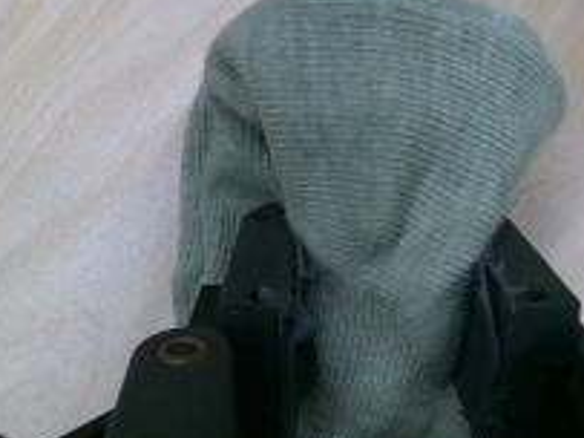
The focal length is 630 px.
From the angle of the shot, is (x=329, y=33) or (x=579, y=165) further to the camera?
(x=579, y=165)

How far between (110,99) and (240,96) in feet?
0.16

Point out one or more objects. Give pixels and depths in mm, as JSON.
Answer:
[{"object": "grey-green sock", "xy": [378, 165], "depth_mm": 90}]

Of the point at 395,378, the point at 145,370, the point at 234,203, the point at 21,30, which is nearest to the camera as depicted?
the point at 145,370

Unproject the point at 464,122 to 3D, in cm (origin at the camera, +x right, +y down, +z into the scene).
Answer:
(2.5, -1.4, 8.8)

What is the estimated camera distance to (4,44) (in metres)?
0.14

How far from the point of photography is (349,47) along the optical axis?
0.09 m

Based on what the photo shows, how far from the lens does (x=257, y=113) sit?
0.10m

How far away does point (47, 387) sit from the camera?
127 millimetres

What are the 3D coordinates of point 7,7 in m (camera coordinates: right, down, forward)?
(-0.063, -0.047, 0.140)

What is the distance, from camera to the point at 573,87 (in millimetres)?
120

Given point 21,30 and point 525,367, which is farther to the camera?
point 21,30

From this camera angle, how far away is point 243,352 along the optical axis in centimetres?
7.9

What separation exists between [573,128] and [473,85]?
0.04 metres

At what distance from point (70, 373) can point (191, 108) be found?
5.8cm

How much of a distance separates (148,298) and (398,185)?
0.200ft

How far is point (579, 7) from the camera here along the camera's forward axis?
0.401 ft

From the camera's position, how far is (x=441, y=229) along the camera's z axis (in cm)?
9.0
